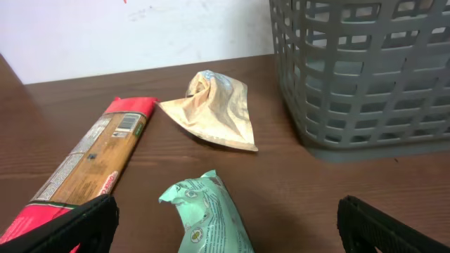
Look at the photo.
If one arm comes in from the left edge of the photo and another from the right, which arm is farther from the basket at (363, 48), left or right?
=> left
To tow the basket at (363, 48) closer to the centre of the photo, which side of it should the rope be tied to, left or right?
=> left
